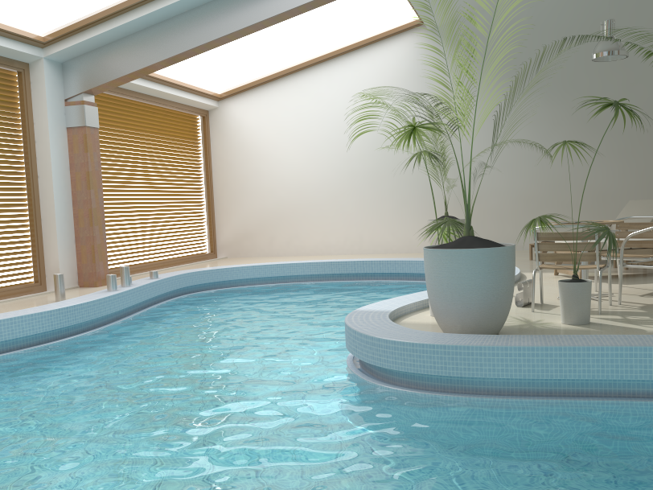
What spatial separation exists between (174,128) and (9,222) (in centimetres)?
485

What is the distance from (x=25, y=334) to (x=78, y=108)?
13.2ft

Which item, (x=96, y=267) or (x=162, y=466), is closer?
(x=162, y=466)

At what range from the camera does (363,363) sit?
5.36m

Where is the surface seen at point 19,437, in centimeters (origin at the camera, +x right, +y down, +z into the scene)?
(-175, 110, 409)

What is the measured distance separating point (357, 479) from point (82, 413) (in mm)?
2147

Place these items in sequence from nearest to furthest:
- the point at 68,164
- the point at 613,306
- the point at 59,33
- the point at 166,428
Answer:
the point at 166,428 < the point at 613,306 < the point at 59,33 < the point at 68,164

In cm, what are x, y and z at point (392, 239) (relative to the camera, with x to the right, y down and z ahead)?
(128, -11, 1374)

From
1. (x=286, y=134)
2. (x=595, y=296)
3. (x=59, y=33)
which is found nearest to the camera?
(x=595, y=296)

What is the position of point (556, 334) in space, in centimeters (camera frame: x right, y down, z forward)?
(163, 63, 501)

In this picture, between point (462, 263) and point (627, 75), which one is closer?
point (462, 263)

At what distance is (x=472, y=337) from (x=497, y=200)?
8.90 metres

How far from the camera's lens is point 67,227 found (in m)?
9.78

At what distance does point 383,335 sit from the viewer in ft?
15.9

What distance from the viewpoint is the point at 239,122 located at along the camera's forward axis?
14.5 metres

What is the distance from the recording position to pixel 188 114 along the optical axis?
1436 cm

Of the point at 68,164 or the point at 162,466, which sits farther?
the point at 68,164

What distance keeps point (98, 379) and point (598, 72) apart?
10429 millimetres

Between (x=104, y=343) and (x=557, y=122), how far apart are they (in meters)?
9.11

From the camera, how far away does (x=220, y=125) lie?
1458 cm

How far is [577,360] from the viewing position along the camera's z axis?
4226 millimetres

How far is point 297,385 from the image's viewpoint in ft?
16.2

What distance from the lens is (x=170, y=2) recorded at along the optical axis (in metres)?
8.88
